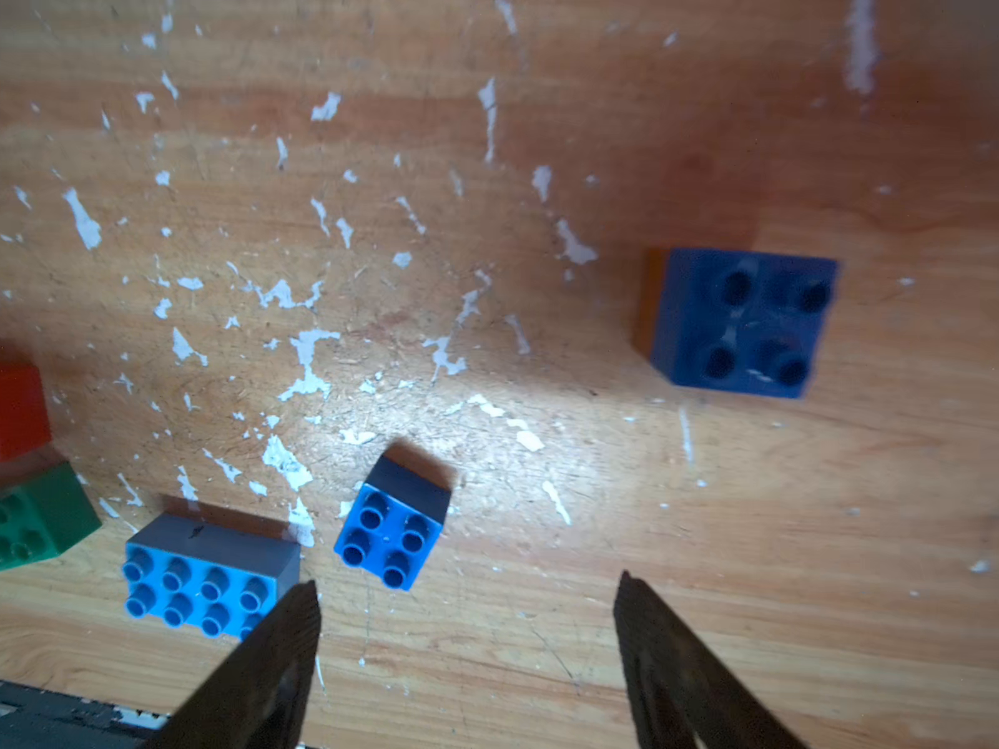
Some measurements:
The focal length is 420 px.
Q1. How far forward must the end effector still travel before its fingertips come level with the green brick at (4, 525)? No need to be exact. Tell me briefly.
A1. About 0.06 meters.

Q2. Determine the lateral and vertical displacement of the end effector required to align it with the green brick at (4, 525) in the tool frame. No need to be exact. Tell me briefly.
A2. Go 0.19 meters left and 0.04 meters down.

